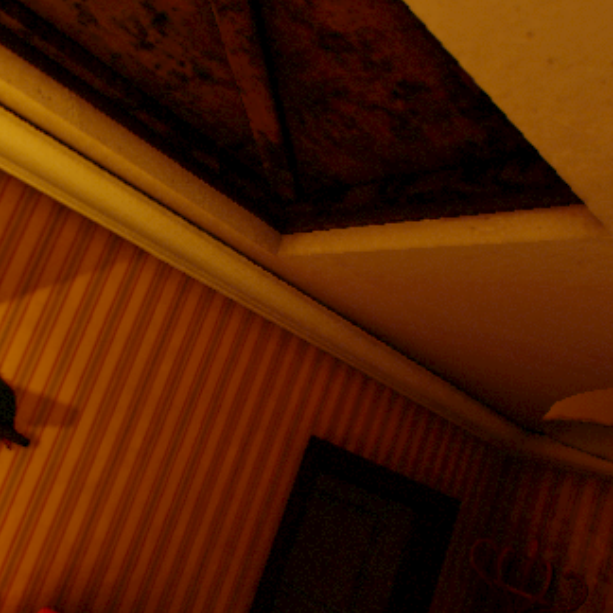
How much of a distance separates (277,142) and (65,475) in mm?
1888

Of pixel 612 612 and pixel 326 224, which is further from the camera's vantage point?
pixel 612 612

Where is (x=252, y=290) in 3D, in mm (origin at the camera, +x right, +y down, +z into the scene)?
(-344, -90, 3543)

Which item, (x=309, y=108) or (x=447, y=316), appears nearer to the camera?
(x=309, y=108)

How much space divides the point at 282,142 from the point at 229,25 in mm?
648

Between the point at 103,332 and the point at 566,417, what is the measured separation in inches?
83.8

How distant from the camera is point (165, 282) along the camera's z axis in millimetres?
3204

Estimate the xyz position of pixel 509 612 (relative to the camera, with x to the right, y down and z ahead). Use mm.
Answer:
(1373, 2164, 4548)

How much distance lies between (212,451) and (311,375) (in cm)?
85

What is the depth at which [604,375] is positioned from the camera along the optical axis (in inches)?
135

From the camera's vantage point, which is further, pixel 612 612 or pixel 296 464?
pixel 612 612

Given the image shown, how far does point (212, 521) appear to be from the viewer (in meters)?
3.47

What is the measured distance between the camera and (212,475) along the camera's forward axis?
3.46 metres

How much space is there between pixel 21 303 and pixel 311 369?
6.28 feet

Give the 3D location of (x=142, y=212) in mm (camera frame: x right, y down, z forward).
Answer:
(-853, -477, 3006)

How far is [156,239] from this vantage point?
310 cm

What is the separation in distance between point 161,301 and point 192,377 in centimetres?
47

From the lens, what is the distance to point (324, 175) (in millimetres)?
2762

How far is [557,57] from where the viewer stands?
1.45 m

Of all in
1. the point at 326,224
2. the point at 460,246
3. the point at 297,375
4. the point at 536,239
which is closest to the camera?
the point at 536,239

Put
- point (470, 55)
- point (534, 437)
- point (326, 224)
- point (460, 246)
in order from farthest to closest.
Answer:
point (534, 437) → point (326, 224) → point (460, 246) → point (470, 55)

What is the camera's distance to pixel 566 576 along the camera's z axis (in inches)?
177

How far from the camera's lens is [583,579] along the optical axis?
4836mm
